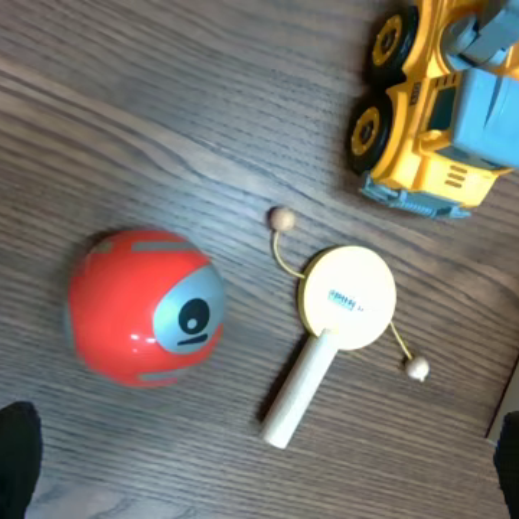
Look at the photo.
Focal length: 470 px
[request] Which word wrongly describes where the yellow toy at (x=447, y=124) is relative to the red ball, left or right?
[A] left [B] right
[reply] [A]
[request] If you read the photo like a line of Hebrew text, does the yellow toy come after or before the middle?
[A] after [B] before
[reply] [B]
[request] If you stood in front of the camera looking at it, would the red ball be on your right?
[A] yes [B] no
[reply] [A]
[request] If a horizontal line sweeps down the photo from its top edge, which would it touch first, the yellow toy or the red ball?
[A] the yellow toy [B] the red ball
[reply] [A]
